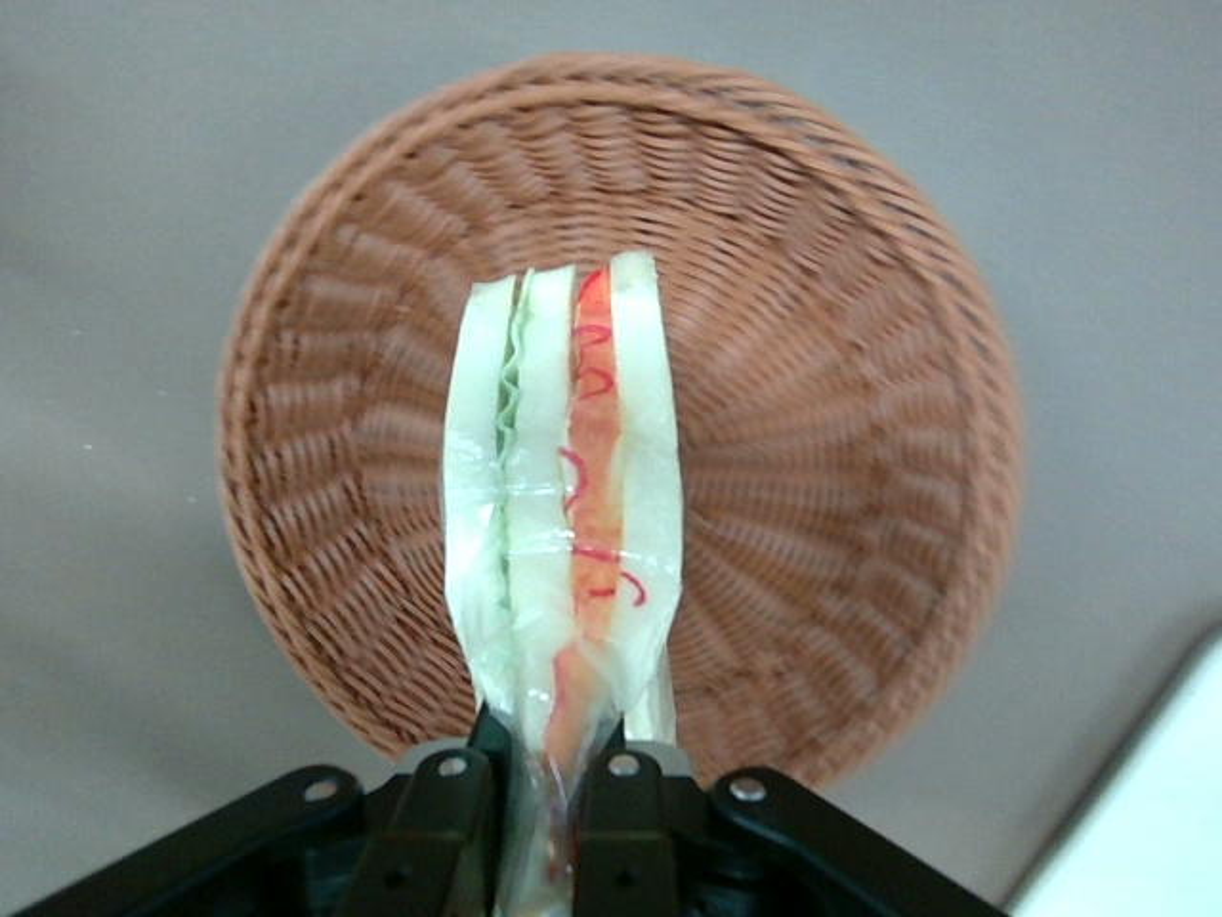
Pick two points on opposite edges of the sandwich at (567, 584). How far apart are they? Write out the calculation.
Real span ≈ 4.4 cm
Opposite edges: (445, 588), (680, 582)
Span in pixels = sqrt((680 - 445)^2 + (588 - 582)^2) = 235 px
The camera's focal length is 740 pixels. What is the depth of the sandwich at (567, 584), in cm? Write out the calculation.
Distance from the camera = focal length * real span / span in pixels = 740 * 4.4 / 235 = 13.9 cm
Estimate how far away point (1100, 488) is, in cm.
30.7
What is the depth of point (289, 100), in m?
0.299
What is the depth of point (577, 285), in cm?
17.6
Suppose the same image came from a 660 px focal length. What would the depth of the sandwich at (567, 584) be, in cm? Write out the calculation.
Distance from the camera = focal length * real span / span in pixels = 660 * 4.4 / 235 = 12.4 cm
